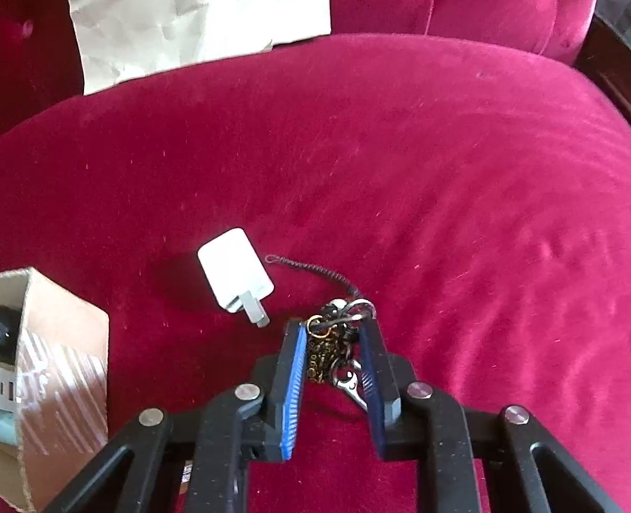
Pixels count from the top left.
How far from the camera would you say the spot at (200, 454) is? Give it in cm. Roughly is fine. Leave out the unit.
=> 6
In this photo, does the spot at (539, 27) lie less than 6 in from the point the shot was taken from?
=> no
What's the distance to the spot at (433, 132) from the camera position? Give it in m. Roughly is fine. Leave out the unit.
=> 0.21
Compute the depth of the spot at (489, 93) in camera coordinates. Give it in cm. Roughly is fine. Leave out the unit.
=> 23
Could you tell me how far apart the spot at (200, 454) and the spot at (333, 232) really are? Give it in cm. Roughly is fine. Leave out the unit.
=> 14
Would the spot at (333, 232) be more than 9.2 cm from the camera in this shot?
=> yes
